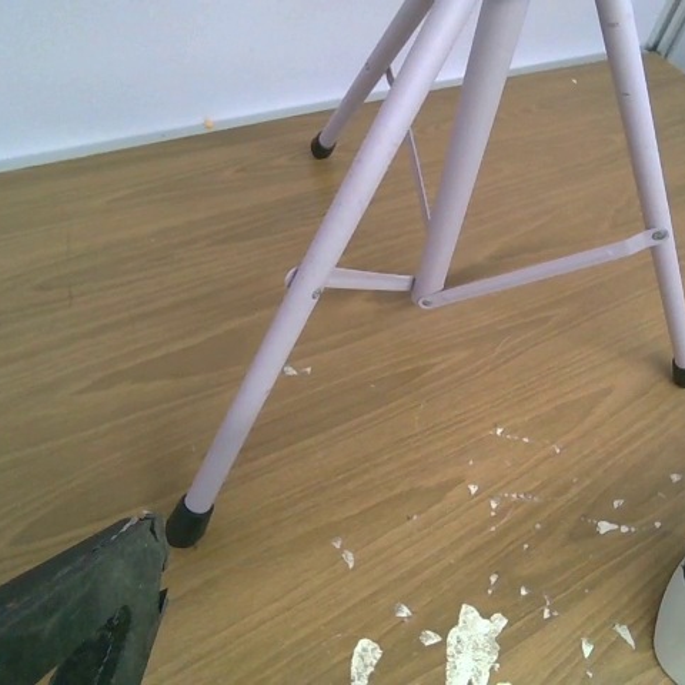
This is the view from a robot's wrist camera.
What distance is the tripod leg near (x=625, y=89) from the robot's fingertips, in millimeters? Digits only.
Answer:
228
